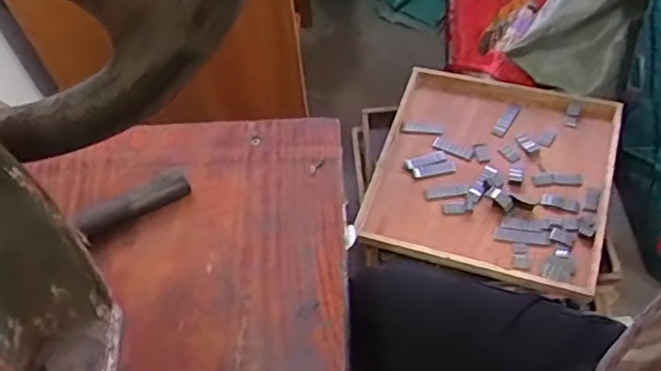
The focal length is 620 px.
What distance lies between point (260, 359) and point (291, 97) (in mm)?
685

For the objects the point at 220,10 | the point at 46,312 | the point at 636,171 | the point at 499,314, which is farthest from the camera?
the point at 636,171

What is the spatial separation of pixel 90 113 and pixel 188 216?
0.501 ft

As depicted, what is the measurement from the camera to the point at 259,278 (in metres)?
0.453

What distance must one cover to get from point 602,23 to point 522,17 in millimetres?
163

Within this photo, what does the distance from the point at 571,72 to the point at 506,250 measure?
489mm

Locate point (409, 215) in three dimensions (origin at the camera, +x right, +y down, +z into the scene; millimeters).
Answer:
(143, 53, 1112)

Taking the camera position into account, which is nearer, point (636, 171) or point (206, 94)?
point (206, 94)

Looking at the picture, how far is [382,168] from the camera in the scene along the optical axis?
46.23 inches

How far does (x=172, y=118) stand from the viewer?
1021 millimetres

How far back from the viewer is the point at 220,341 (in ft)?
1.376

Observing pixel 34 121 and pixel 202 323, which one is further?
pixel 202 323

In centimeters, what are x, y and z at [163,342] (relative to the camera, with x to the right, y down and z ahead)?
(-11.5, 10.9, 43.0)

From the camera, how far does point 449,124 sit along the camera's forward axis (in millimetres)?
1201

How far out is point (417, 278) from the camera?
74.0cm

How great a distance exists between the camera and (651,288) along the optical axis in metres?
1.215

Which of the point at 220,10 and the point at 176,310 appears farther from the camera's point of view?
the point at 176,310

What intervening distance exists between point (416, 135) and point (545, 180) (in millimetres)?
258

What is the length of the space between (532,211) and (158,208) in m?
0.768

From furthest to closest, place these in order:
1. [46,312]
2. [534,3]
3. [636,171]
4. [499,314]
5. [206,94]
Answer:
1. [534,3]
2. [636,171]
3. [206,94]
4. [499,314]
5. [46,312]

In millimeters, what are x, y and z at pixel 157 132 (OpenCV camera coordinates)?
(-146, -45, 524)

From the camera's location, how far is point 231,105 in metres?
1.032

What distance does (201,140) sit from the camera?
524 millimetres
